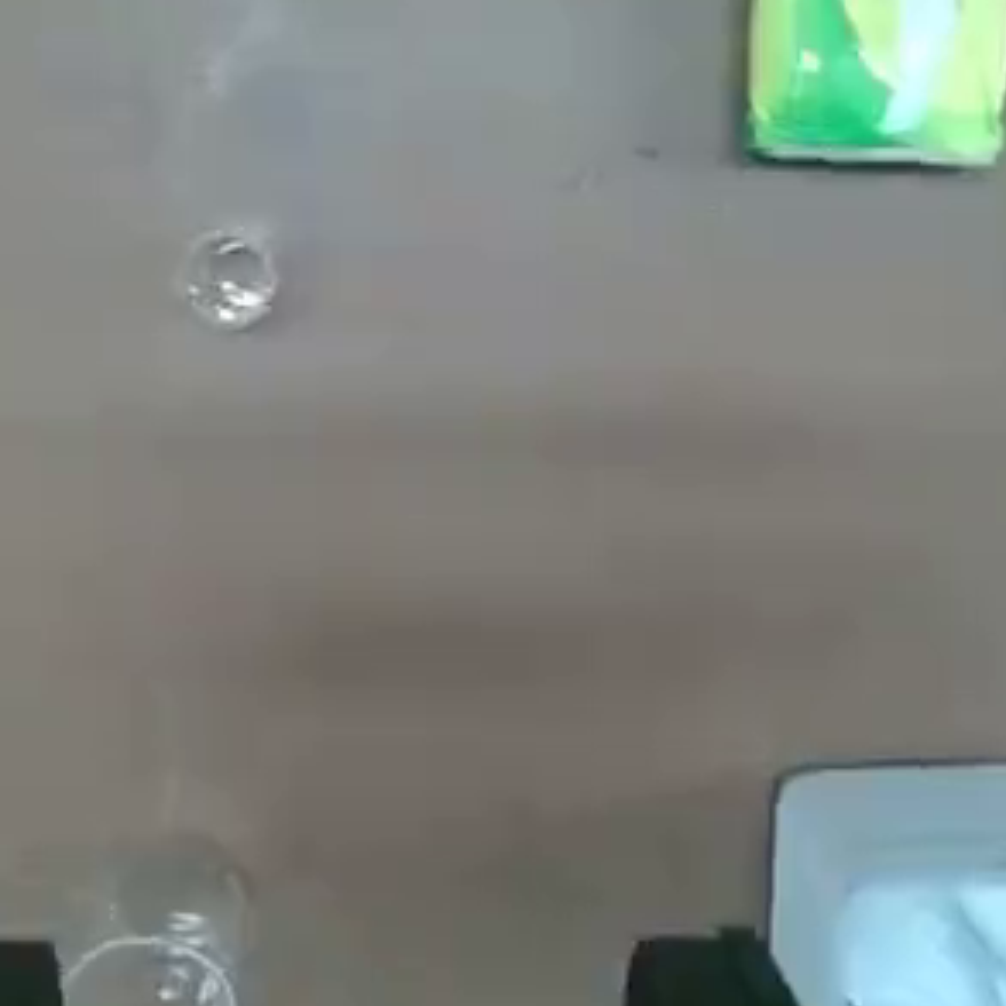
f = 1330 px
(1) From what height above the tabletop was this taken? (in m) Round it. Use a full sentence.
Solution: The lens's height over the tabletop is 0.59 m.
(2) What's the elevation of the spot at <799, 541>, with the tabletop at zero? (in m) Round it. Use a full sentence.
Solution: The spot at <799, 541> is 0.00 m above the tabletop.
